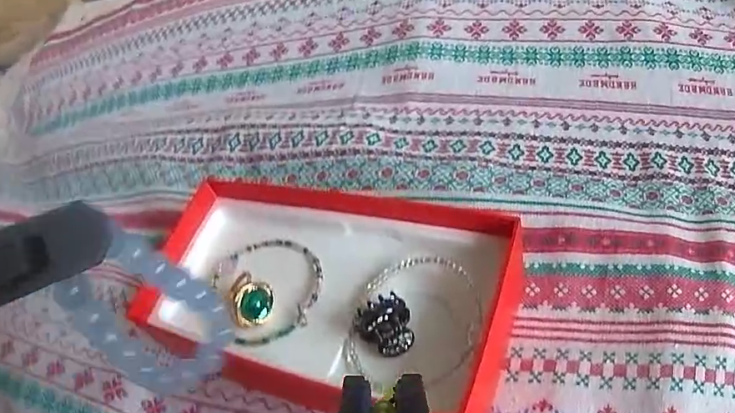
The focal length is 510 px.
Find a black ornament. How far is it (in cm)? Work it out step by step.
Position in the image: (383, 324)
Edges: (376, 296), (387, 357)
Size in pixels = sqrt((387 - 376)^2 + (357 - 296)^2) = 62 px
Physical size: about 2.7 cm
Depth = focal length * physical size / size in pixels = 510 * 2.7 / 62 = 22.2 cm
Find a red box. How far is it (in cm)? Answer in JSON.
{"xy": [366, 203], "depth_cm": 24.3}
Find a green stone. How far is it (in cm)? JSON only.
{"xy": [254, 304], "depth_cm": 23.3}
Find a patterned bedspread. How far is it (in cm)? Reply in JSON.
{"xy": [715, 341], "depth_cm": 20.1}
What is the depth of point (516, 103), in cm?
32.5
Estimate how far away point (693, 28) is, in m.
0.30
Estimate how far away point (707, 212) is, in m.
0.24
